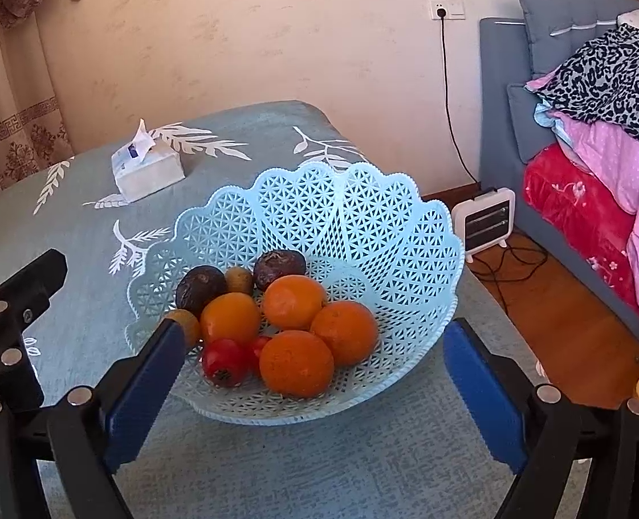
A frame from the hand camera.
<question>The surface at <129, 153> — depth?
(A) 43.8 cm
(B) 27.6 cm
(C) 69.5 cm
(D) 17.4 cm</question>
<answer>A</answer>
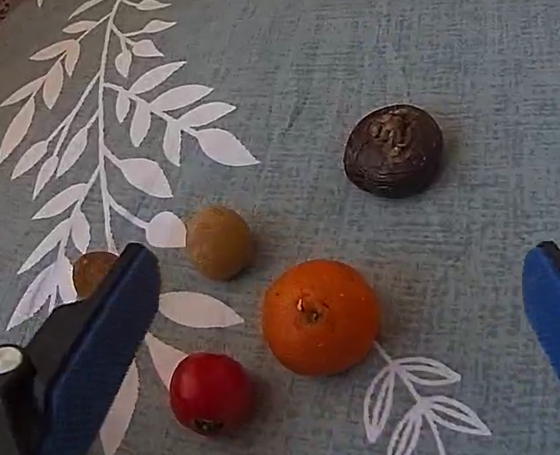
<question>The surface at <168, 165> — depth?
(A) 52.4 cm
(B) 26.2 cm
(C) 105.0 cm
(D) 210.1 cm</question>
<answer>B</answer>
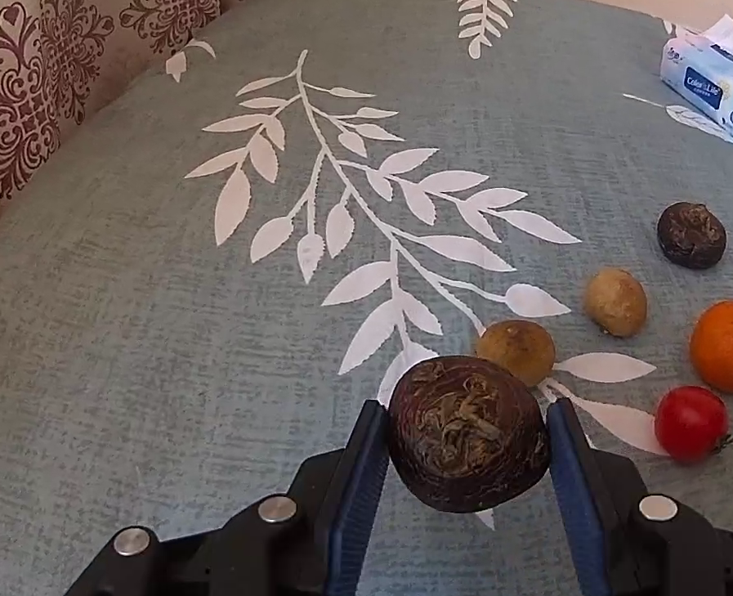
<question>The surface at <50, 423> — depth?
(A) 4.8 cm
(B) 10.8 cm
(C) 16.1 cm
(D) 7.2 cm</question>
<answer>C</answer>
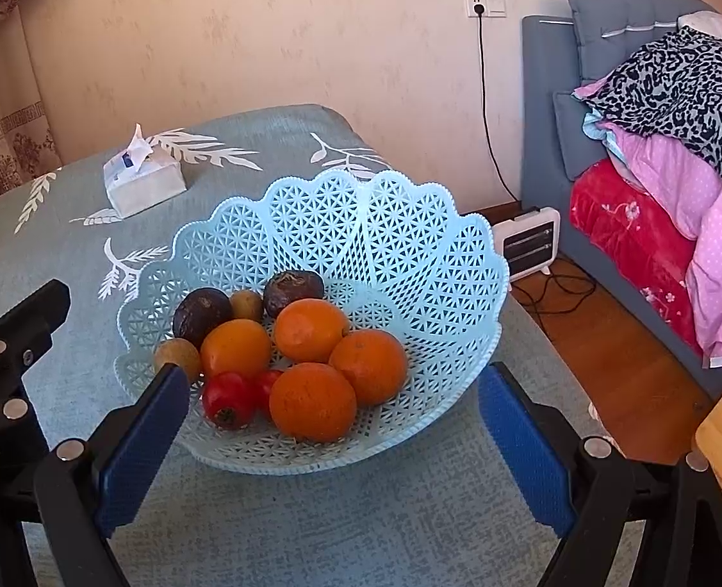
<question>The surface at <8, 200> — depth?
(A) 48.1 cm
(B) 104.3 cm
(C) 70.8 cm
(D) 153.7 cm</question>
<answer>A</answer>
